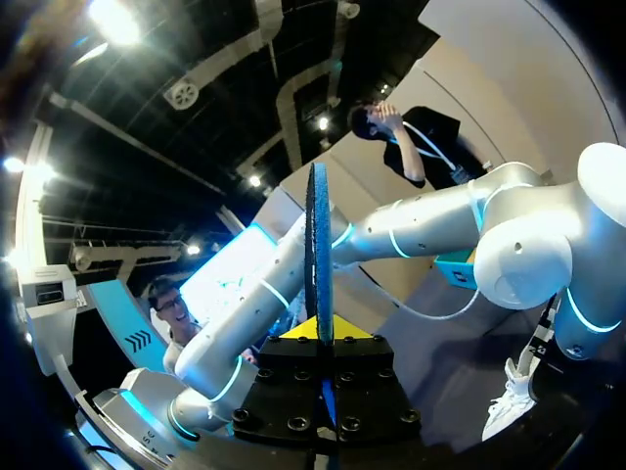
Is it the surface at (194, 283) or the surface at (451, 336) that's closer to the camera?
surface at (451, 336)
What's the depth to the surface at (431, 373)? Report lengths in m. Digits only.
0.47
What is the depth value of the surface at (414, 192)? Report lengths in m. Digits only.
2.08
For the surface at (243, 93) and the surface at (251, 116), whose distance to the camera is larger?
surface at (251, 116)
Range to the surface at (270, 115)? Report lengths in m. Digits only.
4.19
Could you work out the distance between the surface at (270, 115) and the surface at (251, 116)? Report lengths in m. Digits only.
0.50
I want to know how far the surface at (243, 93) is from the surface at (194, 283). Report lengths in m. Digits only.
3.87
